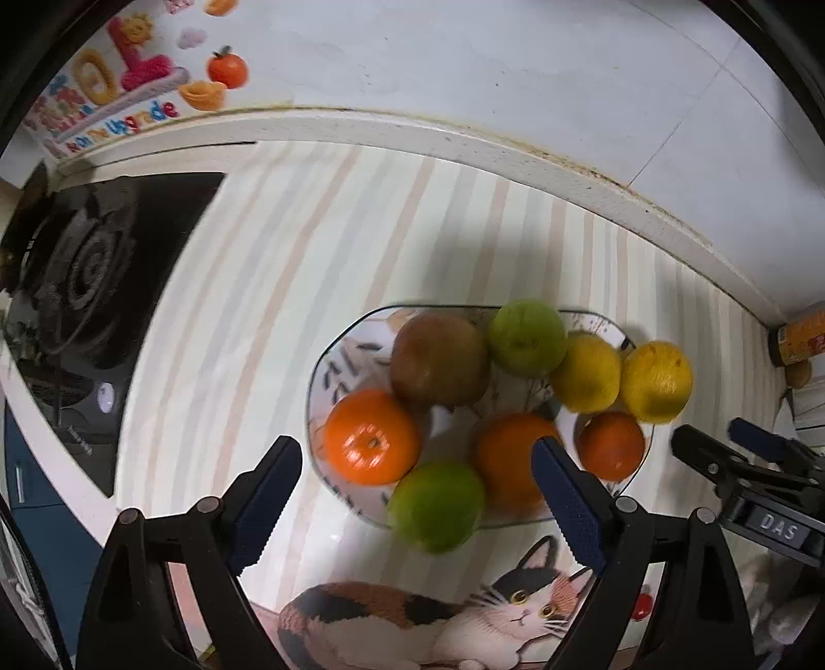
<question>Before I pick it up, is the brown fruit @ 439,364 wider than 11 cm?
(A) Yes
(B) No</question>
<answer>B</answer>
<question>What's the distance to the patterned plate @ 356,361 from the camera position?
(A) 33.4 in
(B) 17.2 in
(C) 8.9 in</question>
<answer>C</answer>
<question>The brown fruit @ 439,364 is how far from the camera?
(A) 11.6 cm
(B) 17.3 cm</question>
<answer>B</answer>
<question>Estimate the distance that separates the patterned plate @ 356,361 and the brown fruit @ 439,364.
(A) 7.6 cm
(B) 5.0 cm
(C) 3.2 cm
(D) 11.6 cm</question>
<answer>A</answer>
